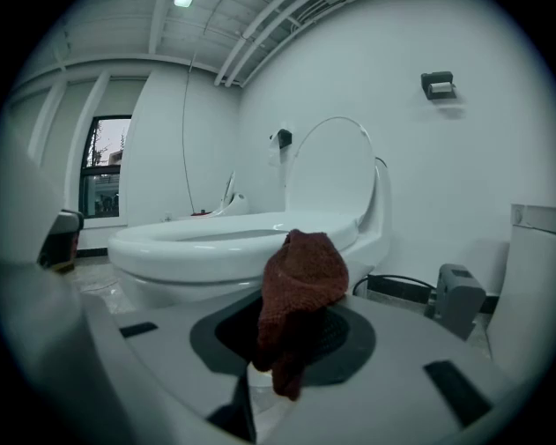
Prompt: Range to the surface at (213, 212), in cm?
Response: The range from the camera to the surface at (213, 212) is 131.9 centimeters.

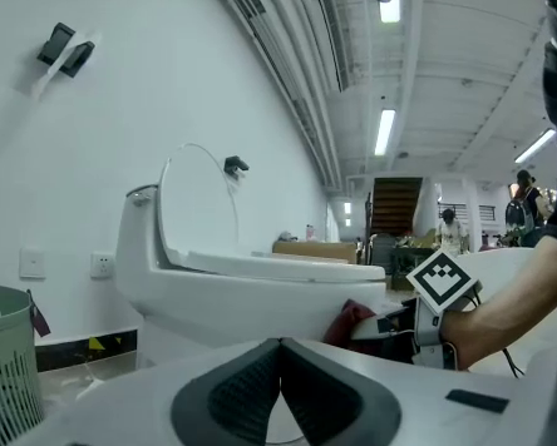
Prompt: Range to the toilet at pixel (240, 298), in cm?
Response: The range from the camera to the toilet at pixel (240, 298) is 29.6 centimeters.

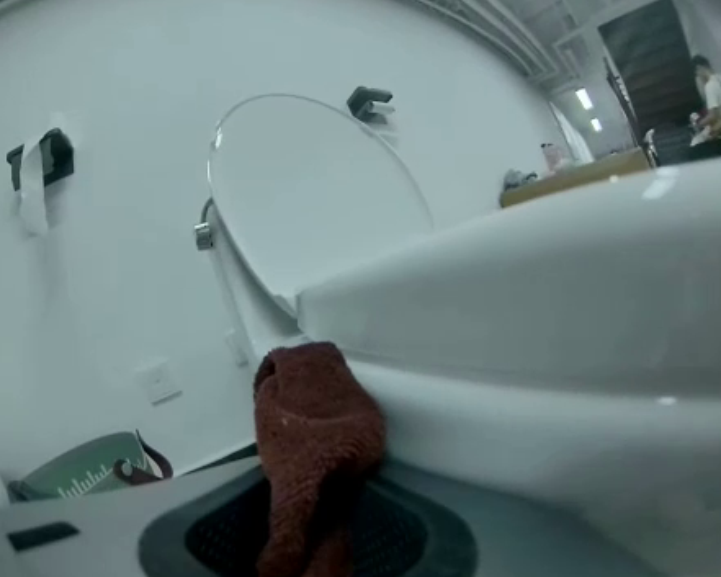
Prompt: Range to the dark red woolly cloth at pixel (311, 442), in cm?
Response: The range from the camera to the dark red woolly cloth at pixel (311, 442) is 6.7 centimeters.

